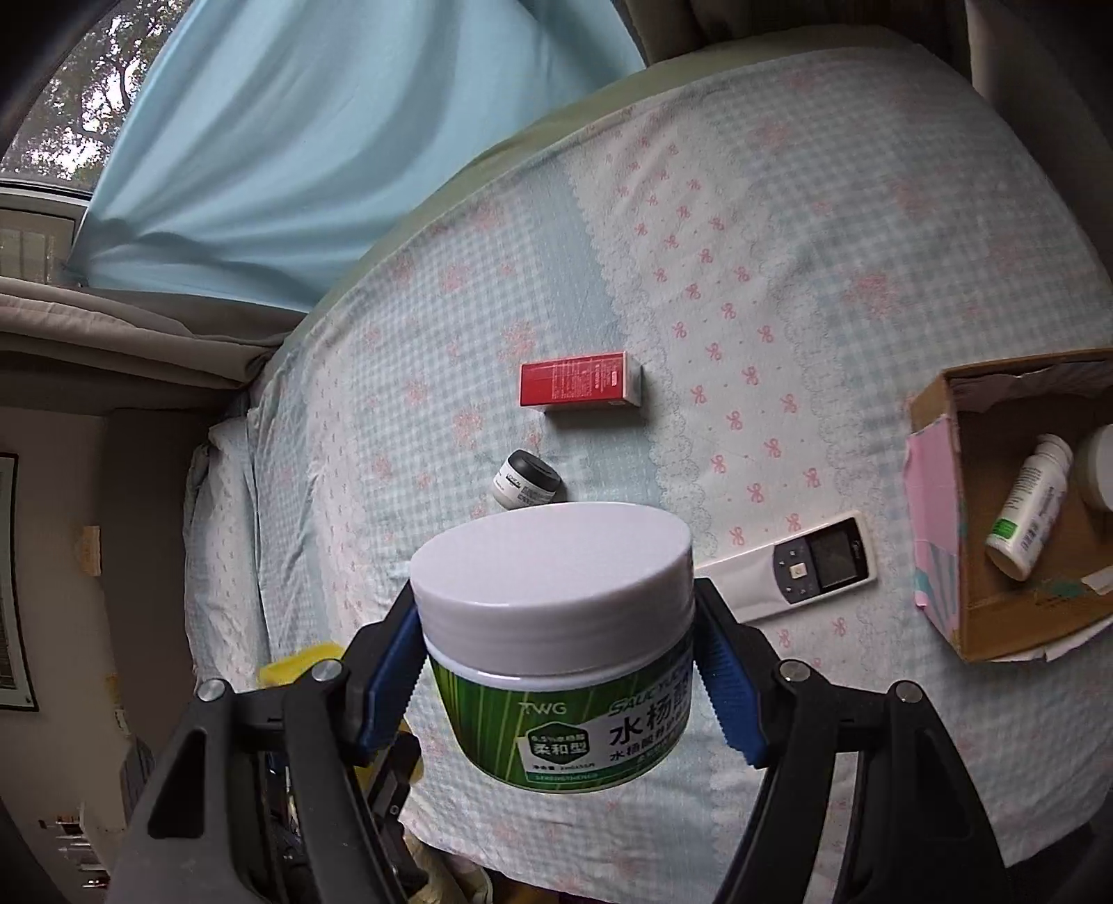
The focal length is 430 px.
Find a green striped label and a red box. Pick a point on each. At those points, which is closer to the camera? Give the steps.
Green striped label: pixel (585, 739), depth ~ 7.6 cm
Red box: pixel (589, 381), depth ~ 36.0 cm
Comparison: 7.6 < 36.0
Answer: green striped label
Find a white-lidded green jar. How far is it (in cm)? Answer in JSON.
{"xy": [554, 613], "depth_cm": 7.2}
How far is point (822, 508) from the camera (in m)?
0.29
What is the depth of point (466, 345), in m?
0.49
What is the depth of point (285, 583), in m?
0.74
